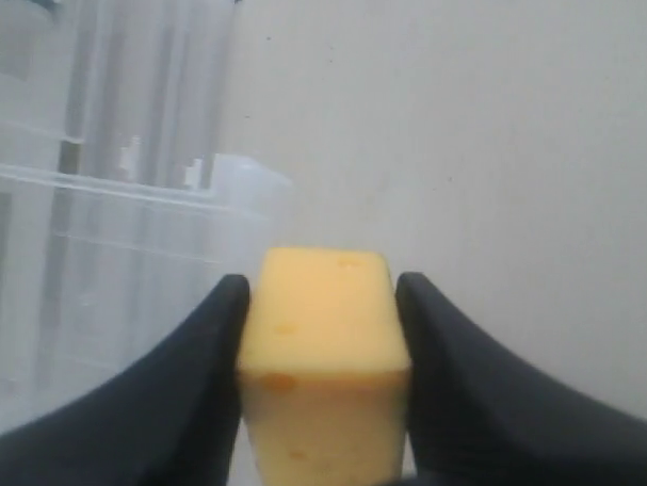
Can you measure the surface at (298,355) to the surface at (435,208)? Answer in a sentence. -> Taking depth into account, the surface at (298,355) and the surface at (435,208) are 297 millimeters apart.
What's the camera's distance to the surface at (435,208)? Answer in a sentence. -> The surface at (435,208) lies at roughly 387 millimeters from the camera.
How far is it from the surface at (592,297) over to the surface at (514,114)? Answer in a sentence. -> Going straight from the surface at (592,297) to the surface at (514,114) covers 134 millimeters.
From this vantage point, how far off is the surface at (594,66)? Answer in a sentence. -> Along the camera's viewing axis, the surface at (594,66) is 353 millimeters out.
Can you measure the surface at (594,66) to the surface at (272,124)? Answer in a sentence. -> Between the surface at (594,66) and the surface at (272,124), the distance is 245 millimeters.
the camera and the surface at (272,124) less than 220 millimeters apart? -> Nope.
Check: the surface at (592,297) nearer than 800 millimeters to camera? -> Yep.
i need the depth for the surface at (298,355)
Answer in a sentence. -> The surface at (298,355) is at a depth of 108 millimeters.
